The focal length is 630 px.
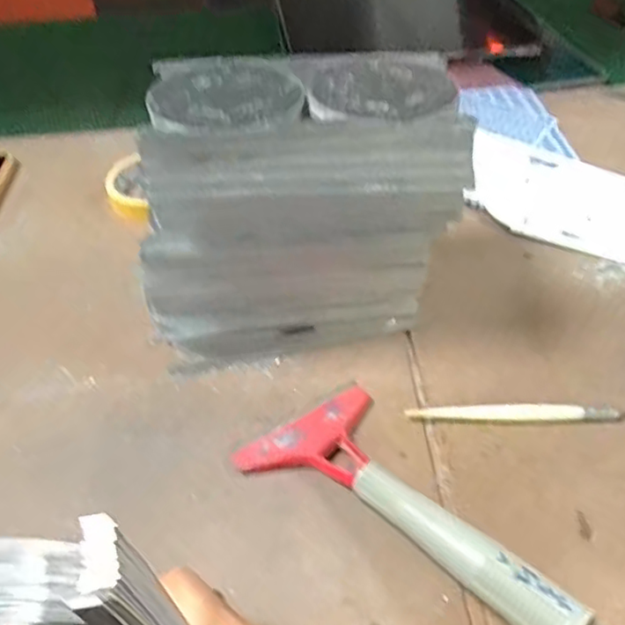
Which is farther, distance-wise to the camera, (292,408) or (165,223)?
(292,408)

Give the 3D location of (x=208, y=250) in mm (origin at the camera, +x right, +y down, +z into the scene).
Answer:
(-69, -41, 420)

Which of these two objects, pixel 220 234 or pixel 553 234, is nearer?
pixel 220 234

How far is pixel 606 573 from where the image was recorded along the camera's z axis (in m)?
0.344

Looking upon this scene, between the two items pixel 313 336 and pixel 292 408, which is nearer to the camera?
pixel 292 408

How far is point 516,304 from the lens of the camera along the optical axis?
0.493 meters

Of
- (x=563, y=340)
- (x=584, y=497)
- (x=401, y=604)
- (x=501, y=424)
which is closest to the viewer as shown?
(x=401, y=604)

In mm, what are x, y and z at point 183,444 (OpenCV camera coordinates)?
(-83, 86, 410)

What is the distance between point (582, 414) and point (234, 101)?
295mm

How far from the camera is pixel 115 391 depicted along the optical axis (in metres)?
0.453

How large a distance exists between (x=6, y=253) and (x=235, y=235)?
0.292 metres

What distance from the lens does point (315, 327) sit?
0.477 metres

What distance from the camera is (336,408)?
0.427m

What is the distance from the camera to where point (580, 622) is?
0.286 m

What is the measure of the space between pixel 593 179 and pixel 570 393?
0.256 metres

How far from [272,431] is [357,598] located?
117mm

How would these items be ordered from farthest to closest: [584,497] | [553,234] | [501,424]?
[553,234], [501,424], [584,497]

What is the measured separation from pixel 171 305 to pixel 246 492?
0.466 feet

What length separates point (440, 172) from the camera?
368 millimetres

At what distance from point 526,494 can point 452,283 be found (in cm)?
18.3

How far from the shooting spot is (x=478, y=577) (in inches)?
12.45

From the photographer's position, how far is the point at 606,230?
55.2 centimetres

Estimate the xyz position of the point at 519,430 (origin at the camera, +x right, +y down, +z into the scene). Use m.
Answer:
(0.134, 0.076, 0.411)
